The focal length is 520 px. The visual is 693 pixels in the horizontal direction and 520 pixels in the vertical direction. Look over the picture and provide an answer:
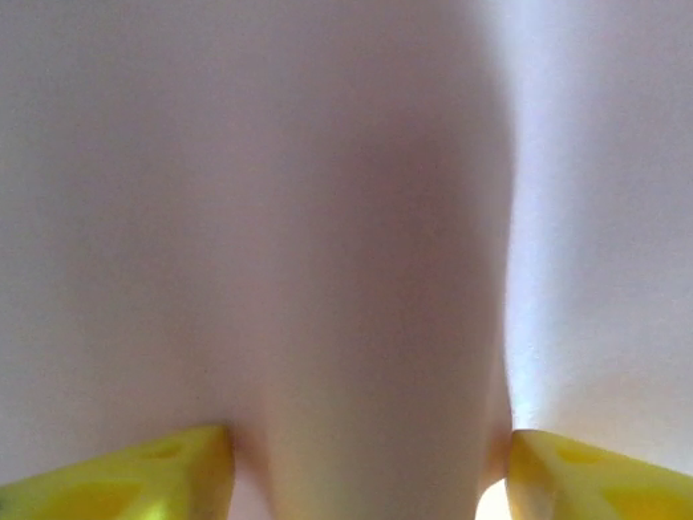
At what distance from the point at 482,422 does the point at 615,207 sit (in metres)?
0.040

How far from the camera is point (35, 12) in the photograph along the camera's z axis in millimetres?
72

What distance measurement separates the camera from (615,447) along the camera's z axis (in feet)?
0.305

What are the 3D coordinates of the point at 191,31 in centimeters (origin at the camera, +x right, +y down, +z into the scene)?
(-2.1, -3.1, 7.2)

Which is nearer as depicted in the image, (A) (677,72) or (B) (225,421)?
(A) (677,72)

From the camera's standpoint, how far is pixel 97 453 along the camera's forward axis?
0.318 feet

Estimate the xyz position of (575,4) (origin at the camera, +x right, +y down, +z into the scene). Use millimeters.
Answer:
(31, -34, 69)

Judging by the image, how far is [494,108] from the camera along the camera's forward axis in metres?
0.074

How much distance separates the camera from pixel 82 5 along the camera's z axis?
7.1 cm

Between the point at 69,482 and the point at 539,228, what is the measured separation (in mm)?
76

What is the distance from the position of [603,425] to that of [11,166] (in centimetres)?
10.6

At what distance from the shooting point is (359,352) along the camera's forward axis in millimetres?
81

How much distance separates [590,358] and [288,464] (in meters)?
0.054

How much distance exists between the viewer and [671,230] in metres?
0.079

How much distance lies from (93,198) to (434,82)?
5.4cm

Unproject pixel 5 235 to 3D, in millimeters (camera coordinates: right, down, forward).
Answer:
(-53, -4, 83)

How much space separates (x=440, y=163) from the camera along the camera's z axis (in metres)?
0.076

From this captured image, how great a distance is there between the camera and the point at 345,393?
8.4 centimetres

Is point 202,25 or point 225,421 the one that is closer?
point 202,25
